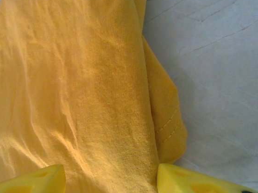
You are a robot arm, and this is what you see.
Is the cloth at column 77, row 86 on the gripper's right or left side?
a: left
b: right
a
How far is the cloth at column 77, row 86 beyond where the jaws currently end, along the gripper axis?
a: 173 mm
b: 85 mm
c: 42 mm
c
